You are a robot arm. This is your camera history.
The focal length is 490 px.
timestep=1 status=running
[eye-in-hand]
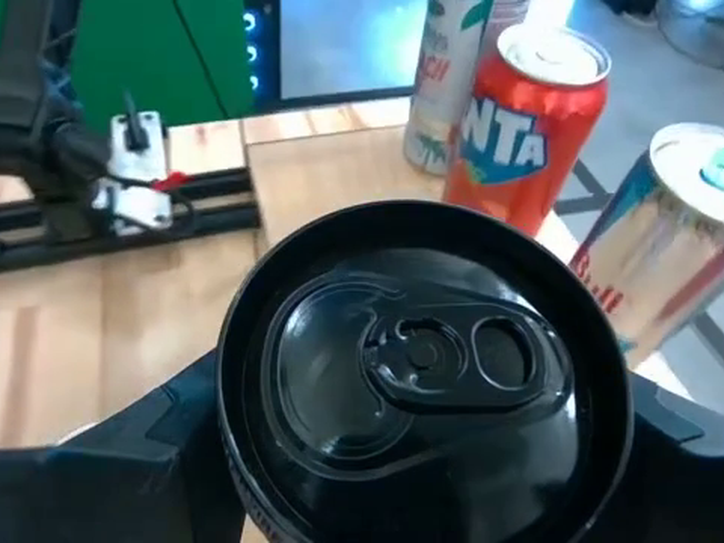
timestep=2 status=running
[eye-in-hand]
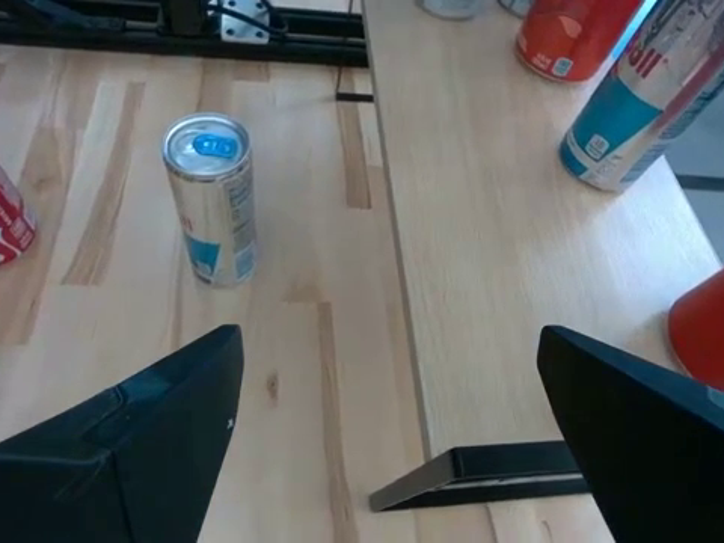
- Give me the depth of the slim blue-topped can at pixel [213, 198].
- 298 mm.
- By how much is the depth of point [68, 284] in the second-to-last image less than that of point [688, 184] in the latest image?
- 1371 mm.
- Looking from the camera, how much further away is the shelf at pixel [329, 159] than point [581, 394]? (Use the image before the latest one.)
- 282 mm.
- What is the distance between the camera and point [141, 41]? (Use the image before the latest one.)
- 1259 mm.
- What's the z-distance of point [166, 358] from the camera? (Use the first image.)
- 410 mm.
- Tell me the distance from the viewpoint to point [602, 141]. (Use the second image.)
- 280 mm.
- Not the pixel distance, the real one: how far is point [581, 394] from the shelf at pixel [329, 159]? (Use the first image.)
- 306 mm.
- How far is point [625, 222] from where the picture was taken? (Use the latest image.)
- 295 mm.
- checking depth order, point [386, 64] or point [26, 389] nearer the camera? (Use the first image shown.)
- Point [26, 389].
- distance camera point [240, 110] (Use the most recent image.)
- 496 mm.
